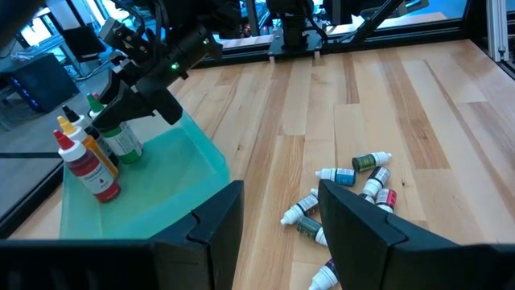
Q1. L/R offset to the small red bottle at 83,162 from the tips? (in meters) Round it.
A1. left: 0.24m

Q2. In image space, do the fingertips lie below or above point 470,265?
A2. above

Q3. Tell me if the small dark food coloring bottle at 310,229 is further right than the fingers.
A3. yes

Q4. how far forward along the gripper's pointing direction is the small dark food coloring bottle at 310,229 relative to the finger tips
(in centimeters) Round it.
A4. 13cm

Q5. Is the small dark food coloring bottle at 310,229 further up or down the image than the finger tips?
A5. down

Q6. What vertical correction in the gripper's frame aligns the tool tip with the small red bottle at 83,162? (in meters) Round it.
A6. down: 0.08m

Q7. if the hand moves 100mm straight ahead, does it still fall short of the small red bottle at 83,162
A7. yes

